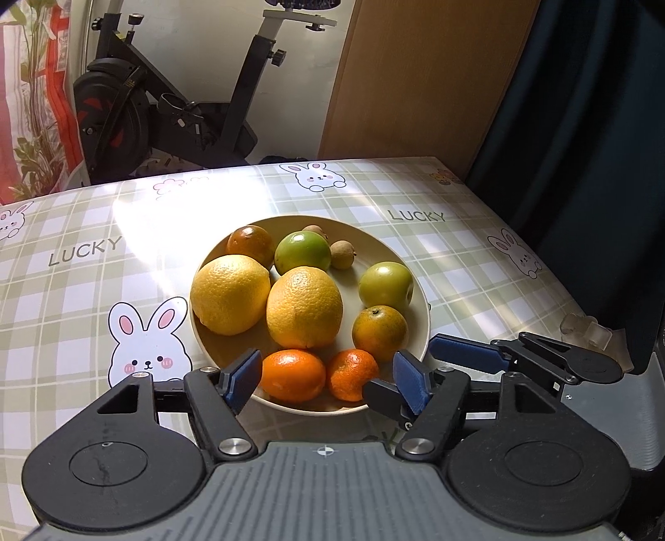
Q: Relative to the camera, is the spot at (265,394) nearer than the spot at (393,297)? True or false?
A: true
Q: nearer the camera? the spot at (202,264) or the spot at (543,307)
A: the spot at (202,264)
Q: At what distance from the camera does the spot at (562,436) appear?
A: 0.052 m
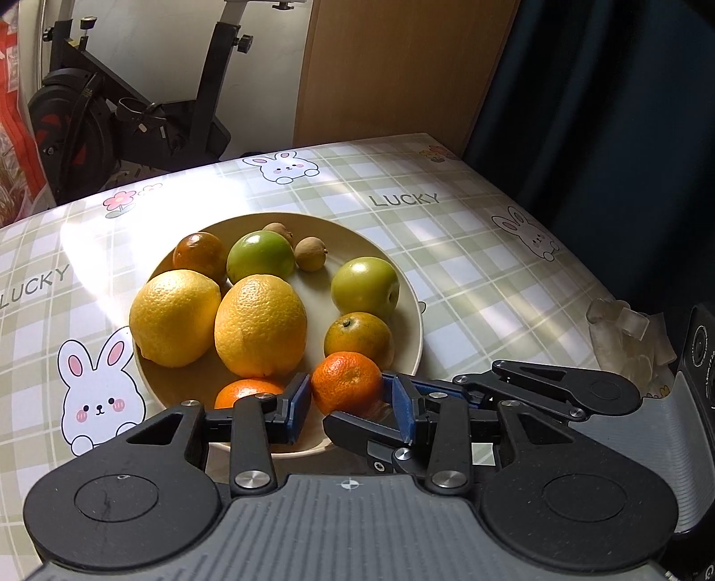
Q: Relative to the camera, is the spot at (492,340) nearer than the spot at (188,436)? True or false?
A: false
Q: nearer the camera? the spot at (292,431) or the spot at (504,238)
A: the spot at (292,431)
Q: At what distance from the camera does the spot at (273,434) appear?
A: 0.099 m
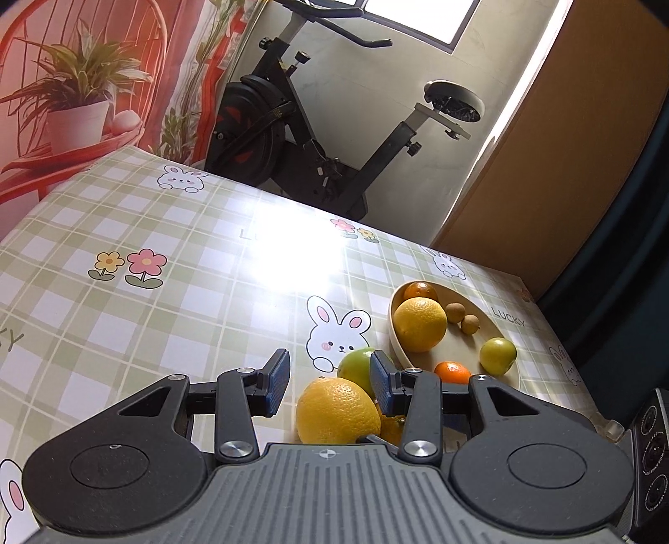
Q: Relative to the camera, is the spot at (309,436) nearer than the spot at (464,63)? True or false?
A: true
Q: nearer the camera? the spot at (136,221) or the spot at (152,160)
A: the spot at (136,221)
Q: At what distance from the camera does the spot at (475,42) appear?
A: 0.848 m
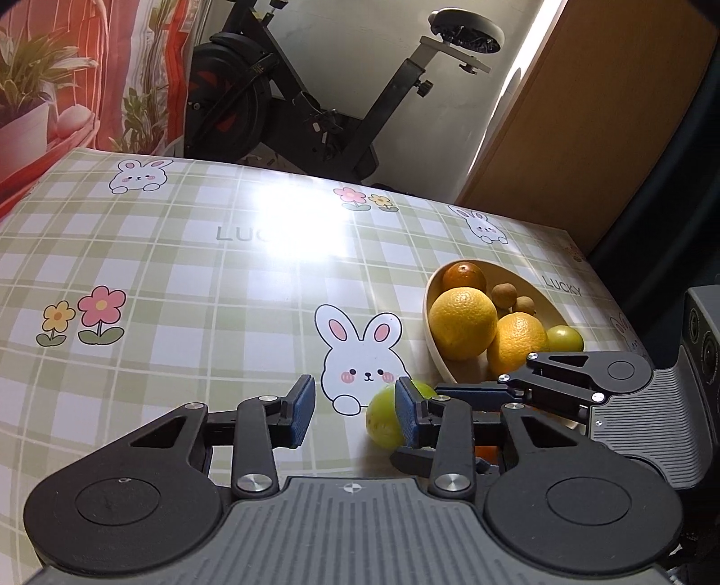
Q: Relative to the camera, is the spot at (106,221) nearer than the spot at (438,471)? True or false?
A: false
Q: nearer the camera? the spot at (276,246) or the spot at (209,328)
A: the spot at (209,328)
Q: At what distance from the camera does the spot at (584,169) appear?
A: 0.495 m
